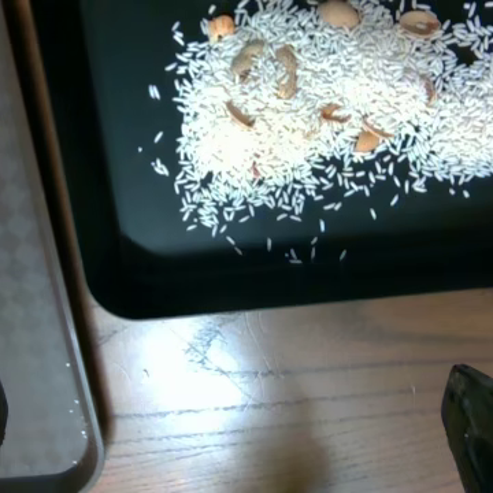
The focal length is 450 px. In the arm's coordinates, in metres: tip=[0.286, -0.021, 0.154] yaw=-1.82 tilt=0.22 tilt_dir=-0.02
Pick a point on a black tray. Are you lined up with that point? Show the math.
Black tray: at (445, 241)
Spot straight below the gripper: (231, 245)
Offset right in the image ≈ 0.121 m
Offset up in the image ≈ 0.005 m
Image right, in the arm's axes = (cos(yaw), sin(yaw)) = (cos(-1.82), sin(-1.82)) = (-0.247, -0.969)
Image up, in the arm's axes = (-sin(yaw), cos(yaw)) = (0.969, -0.247)
Move = offset right × image right + offset up × image up = 0.121 × (-0.247, -0.969) + 0.005 × (0.969, -0.247) = (-0.025, -0.118) m
New position = tip + move = (0.286, -0.021) + (-0.025, -0.118) = (0.261, -0.139) m
Length of the move = √((-0.025)² + (-0.118)²) = 0.121 m
Lined up (within 0.02 m)? 0.121 ≥ 0.02, so no
